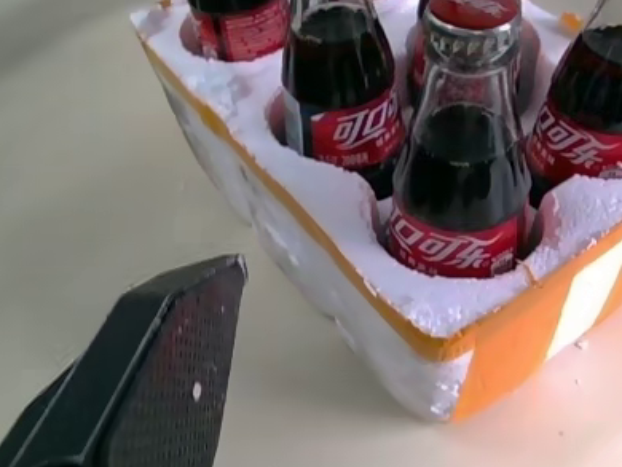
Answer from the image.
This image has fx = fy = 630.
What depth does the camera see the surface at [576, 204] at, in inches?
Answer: 8.8
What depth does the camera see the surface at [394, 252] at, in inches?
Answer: 9.0
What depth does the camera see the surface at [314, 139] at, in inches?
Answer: 10.2
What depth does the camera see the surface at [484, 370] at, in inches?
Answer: 9.3
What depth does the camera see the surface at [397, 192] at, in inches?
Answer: 8.6
